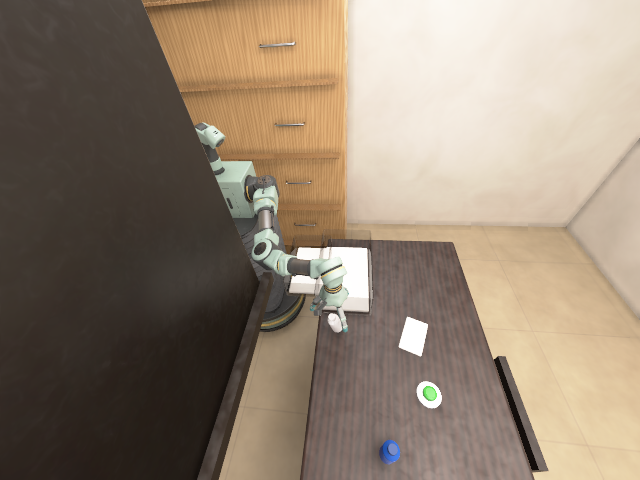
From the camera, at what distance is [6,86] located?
0.317 metres

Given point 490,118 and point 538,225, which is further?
point 538,225

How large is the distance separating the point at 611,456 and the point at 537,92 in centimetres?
200.5

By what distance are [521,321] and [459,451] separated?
1.419 m

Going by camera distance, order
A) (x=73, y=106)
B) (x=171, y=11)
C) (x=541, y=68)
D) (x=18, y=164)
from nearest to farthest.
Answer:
(x=18, y=164), (x=73, y=106), (x=171, y=11), (x=541, y=68)

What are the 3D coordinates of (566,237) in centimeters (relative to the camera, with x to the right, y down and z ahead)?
(213.4, -2.2, 222.8)

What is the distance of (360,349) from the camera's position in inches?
36.77

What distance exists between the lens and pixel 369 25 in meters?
1.458

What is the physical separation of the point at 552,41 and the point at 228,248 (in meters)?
2.032

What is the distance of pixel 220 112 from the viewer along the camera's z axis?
55.57 inches

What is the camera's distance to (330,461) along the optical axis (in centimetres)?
72.6

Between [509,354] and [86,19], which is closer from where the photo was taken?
[86,19]

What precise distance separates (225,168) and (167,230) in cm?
63.7

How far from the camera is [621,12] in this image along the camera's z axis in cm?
131.7

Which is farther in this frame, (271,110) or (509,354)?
(509,354)

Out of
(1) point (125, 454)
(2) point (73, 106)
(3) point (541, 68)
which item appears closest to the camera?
(2) point (73, 106)

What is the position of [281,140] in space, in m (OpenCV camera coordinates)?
(-0.223, -0.576, 1.491)

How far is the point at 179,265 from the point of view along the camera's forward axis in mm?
644

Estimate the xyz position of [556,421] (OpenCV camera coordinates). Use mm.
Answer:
(1253, 962, 1364)

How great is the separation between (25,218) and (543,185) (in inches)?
109.66

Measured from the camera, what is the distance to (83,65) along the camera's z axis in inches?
15.99

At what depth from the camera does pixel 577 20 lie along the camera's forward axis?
1355 mm

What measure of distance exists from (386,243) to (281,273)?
25.24 inches
